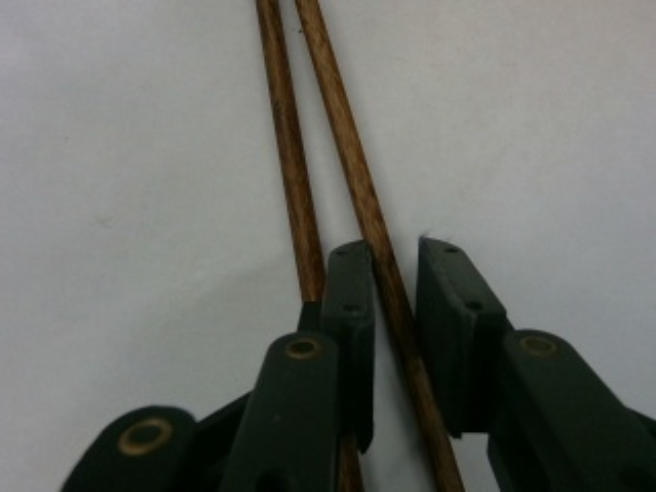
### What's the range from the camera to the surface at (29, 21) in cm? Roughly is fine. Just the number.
12

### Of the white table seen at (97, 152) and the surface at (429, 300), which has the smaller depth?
surface at (429, 300)

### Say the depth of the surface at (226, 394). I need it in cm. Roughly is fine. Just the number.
11

